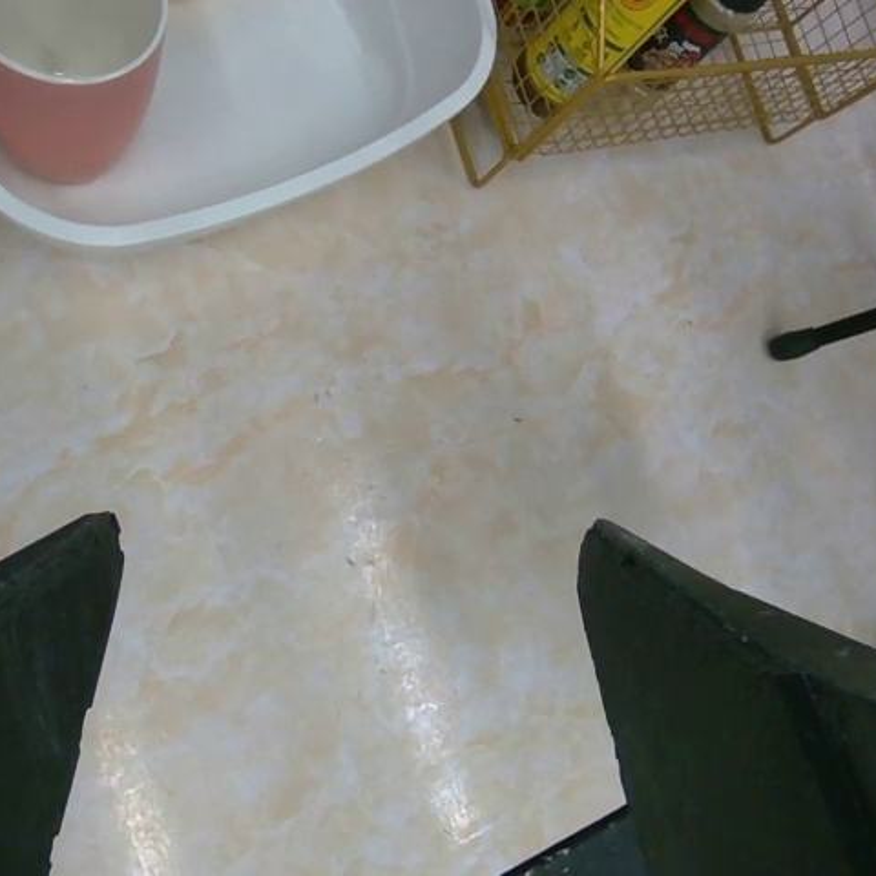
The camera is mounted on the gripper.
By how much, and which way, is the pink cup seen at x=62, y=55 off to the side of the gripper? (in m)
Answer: 0.139 m to the left
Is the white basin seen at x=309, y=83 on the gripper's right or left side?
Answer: left
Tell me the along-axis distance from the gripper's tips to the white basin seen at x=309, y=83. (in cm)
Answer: about 35.9 cm
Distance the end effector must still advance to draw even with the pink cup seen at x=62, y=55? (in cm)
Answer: about 31.4 cm
